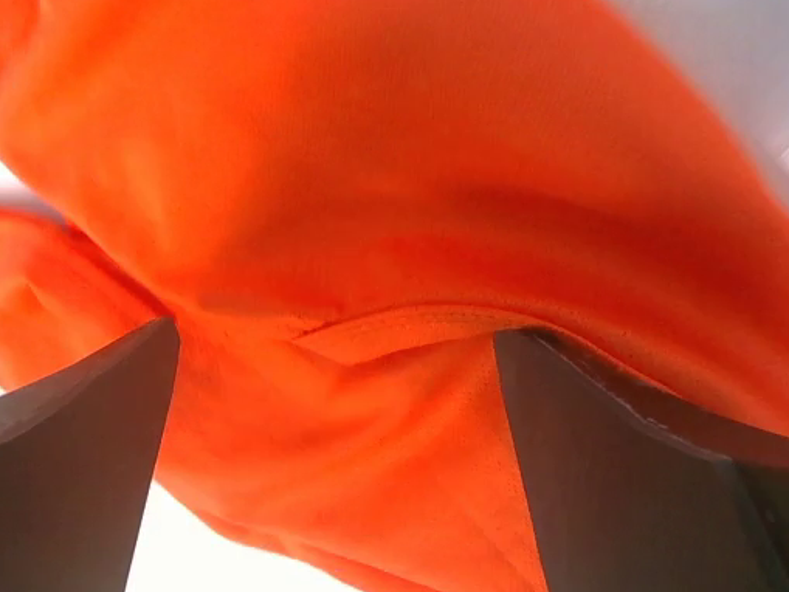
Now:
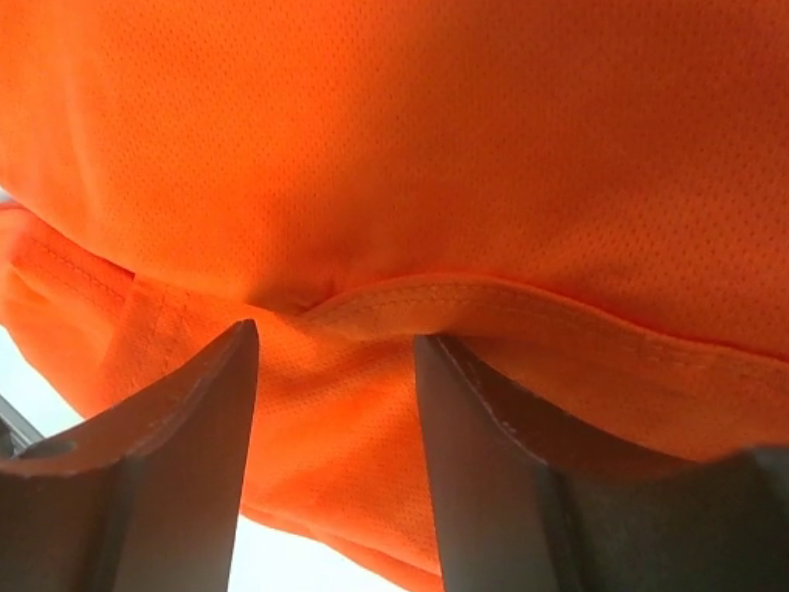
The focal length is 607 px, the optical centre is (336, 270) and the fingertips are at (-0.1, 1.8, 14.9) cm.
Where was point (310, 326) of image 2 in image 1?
[313, 351]
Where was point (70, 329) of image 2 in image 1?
[57, 345]
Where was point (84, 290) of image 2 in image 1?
[97, 310]
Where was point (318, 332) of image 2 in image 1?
[322, 359]
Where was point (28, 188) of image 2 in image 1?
[82, 207]
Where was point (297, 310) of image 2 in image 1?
[299, 334]
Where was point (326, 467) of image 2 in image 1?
[335, 484]
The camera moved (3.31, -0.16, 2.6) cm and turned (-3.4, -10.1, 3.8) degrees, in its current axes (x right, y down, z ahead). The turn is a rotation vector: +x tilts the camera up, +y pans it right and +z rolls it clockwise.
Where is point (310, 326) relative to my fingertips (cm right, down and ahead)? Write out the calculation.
In image 1: (313, 351)
Lens distortion: small
Corrected for the turn = (313, 351) rotated by (3.4, 10.1, -3.8) degrees = (425, 313)
Parallax in x = 425 - 310 = 115 px
Pixels from centre = 425 - 336 = 89 px
Depth = (focal length * move right - pixels from centre * move ahead) / parallax = (607 * 3.31 - 89 * 2.6) / 115 = (2009.17 - 231.4) / 115 = 1777.77 / 115 = 15.5 cm
Right of the camera = (x - centre x) * depth / focal length = (310 - 336) * 15.5 / 607 = -0.7 cm
Down from the camera = (y - centre y) * depth / focal length = (326 - 270) * 15.5 / 607 = 1.4 cm
Offset = (right, down, depth) - fingertips = (-0.7, 1.4, 15.5) - (-0.1, 1.8, 14.9) = (-0.6, -0.4, 0.6) cm
Is that point where the fingertips would close? maybe
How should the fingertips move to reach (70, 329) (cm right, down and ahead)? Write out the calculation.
In image 1: (57, 345)
Lens distortion: small
Corrected for the turn = (57, 345) rotated by (3.4, 10.1, -3.8) degrees = (183, 319)
Parallax in x = 183 - 70 = 113 px
Pixels from centre = 183 - 336 = -153 px
Depth = (focal length * move right - pixels from centre * move ahead) / parallax = (607 * 3.31 - (-153) * 2.6) / 113 = (2009.17 - (-397.8)) / 113 = 2406.97 / 113 = 21.3 cm
Right of the camera = (x - centre x) * depth / focal length = (70 - 336) * 21.3 / 607 = -9.3 cm
Down from the camera = (y - centre y) * depth / focal length = (329 - 270) * 21.3 / 607 = 2.1 cm
Offset = (right, down, depth) - fingertips = (-9.3, 2.1, 21.3) - (-0.1, 1.8, 14.9) = (-9.2, 0.3, 6.4) cm
Is that point where the fingertips would close? no
